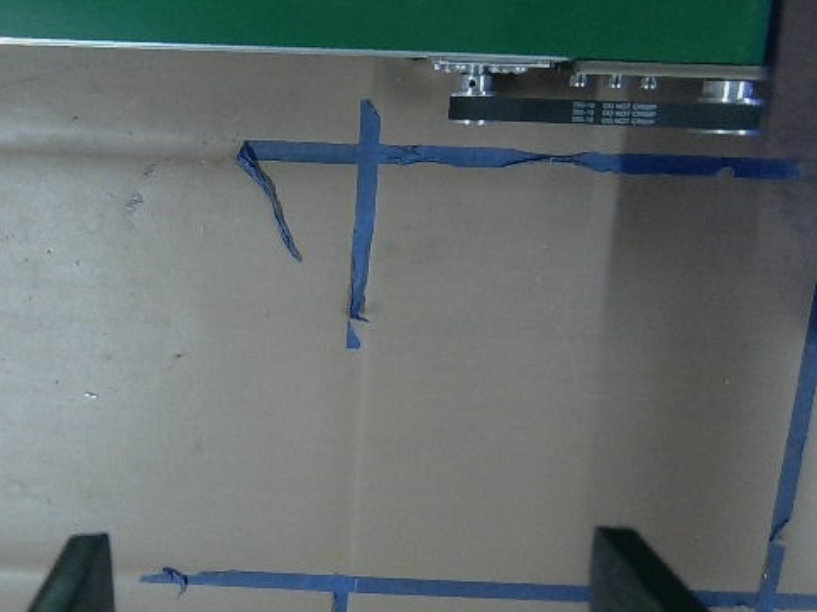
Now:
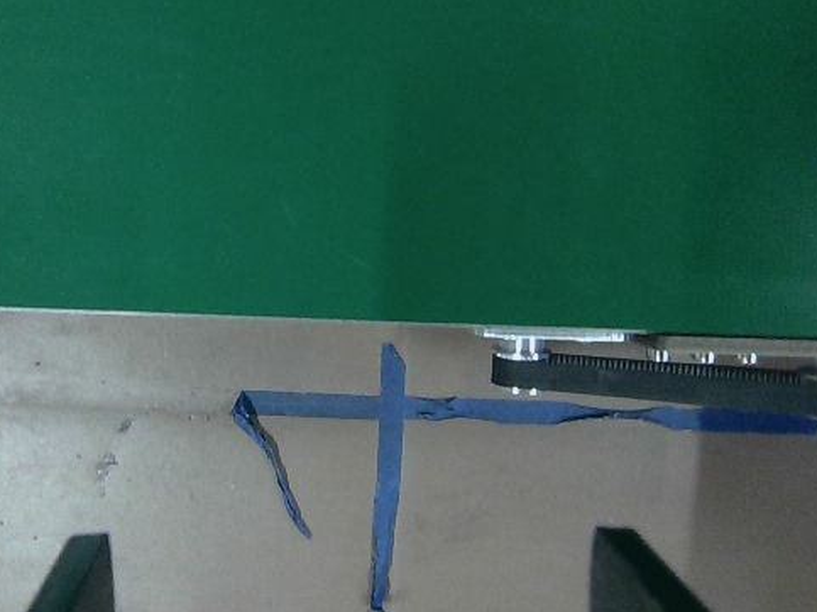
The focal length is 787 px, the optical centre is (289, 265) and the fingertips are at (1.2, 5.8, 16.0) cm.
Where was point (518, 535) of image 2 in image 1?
[469, 258]
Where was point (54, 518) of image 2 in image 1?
[93, 246]
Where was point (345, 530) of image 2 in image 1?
[330, 254]
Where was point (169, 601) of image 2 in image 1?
[187, 313]
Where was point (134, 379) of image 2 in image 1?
[156, 131]
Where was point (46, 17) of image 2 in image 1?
out of view
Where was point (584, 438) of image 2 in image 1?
[525, 179]
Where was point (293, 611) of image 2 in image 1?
[287, 320]
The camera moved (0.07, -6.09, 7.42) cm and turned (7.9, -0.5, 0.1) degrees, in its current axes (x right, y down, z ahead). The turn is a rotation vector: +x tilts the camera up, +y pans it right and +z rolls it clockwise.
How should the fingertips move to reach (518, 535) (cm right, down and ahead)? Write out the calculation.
In image 1: (469, 258)
Lens distortion: small
Without the rotation = (469, 258) rotated by (-7.9, 0.5, -0.1) degrees = (478, 367)
Parallax in y = 367 − 535 = -168 px
Pixels from centre = 367 − 265 = 102 px
Depth = (focal length × move down − pixels from centre × move ahead) / parallax = (787 × (-6.09) − 102 × 7.42) / (-168) = (-4792.83 − 756.84) / (-168) = -5549.67 / (-168) = 33.0 cm
Right of the camera = (x − centre x) × depth / focal length = (518 − 289) × 33.0 / 787 = 9.6 cm
Down from the camera = (y − centre y) × depth / focal length = (535 − 265) × 33.0 / 787 = 11.3 cm
Offset = (right, down, depth) − fingertips = (9.6, 11.3, 33.0) − (1.2, 5.8, 16.0) = (8.4, 5.5, 17.0) cm
Is that point where the fingertips would close? no
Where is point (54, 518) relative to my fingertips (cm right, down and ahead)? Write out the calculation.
In image 1: (93, 246)
Lens distortion: small
Without the rotation = (93, 246) rotated by (-7.9, 0.5, -0.1) degrees = (99, 355)
Parallax in y = 355 − 518 = -163 px
Pixels from centre = 355 − 265 = 90 px
Depth = (focal length × move down − pixels from centre × move ahead) / parallax = (787 × (-6.09) − 90 × 7.42) / (-163) = (-4792.83 − 667.8) / (-163) = -5460.63 / (-163) = 33.5 cm
Right of the camera = (x − centre x) × depth / focal length = (54 − 289) × 33.5 / 787 = -10.0 cm
Down from the camera = (y − centre y) × depth / focal length = (518 − 265) × 33.5 / 787 = 10.8 cm
Offset = (right, down, depth) − fingertips = (-10.0, 10.8, 33.5) − (1.2, 5.8, 16.0) = (-11.2, 5.0, 17.5) cm
Is that point where the fingertips would close? no
